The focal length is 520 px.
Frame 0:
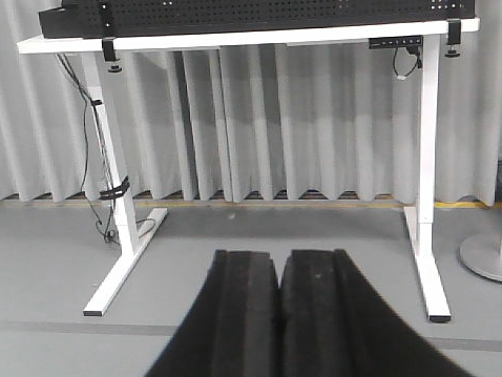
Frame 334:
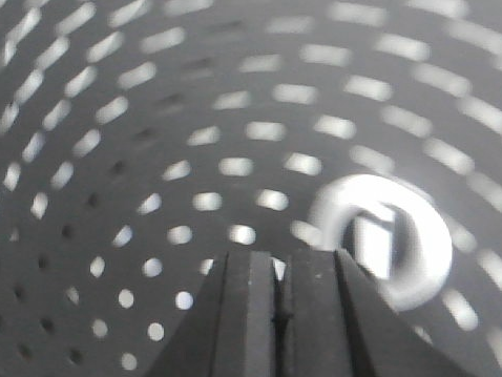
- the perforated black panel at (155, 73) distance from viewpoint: 18 centimeters
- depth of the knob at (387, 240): 17 centimeters
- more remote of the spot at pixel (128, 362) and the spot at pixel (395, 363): The spot at pixel (128, 362)
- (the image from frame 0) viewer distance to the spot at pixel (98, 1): 132 centimeters
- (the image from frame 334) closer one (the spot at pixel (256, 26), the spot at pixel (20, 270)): The spot at pixel (256, 26)
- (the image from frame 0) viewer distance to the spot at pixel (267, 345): 9 centimeters
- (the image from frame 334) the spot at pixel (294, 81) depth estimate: 17 centimeters
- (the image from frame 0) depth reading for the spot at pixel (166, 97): 217 centimeters
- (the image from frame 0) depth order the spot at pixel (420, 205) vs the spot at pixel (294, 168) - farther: The spot at pixel (294, 168)
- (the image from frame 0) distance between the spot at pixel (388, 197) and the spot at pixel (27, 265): 143 centimeters
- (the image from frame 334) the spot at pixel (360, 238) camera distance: 17 centimeters
